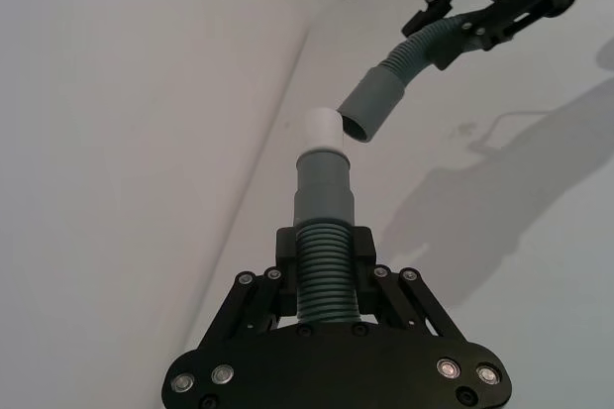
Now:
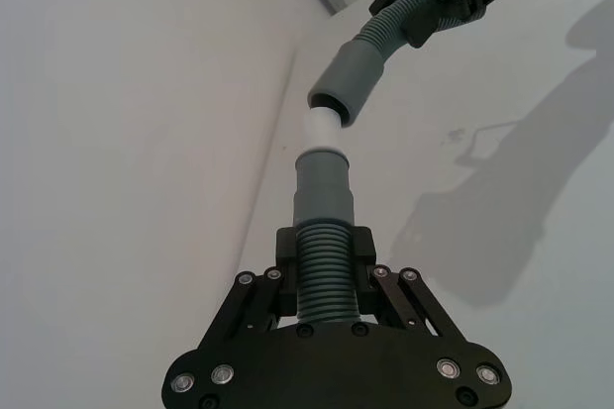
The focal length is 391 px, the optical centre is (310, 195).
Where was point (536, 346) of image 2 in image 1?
[529, 353]
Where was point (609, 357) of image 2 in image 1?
[606, 377]
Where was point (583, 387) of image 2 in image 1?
[574, 403]
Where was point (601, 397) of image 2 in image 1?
out of view
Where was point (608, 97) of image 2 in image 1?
out of view
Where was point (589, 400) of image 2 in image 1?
out of view
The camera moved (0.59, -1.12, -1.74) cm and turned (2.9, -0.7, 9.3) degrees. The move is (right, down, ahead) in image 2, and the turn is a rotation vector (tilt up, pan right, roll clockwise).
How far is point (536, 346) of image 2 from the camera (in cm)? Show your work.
Same point in image 1: (529, 353)
Lens distortion: small
Without the rotation = (529, 353) rotated by (-2.9, 0.7, -9.3) degrees = (565, 338)
Disparity in x = 565 - 536 = 29 px
Pixels from centre = 565 - 310 = 255 px
Depth = (focal length · move right - pixels from centre · move ahead) / disparity = (391 · 0.59 - 255 · (-1.74)) / 29 = (230.69 - (-443.7)) / 29 = 674.39 / 29 = 23.3 cm
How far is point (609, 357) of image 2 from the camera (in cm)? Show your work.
Same point in image 1: (606, 377)
Lens distortion: small
Without the rotation = (606, 377) rotated by (-2.9, 0.7, -9.3) degrees = (648, 351)
Disparity in x = 648 - 609 = 39 px
Pixels from centre = 648 - 310 = 338 px
Depth = (focal length · move right - pixels from centre · move ahead) / disparity = (391 · 0.59 - 338 · (-1.74)) / 39 = (230.69 - (-588.12)) / 39 = 818.81 / 39 = 21.0 cm
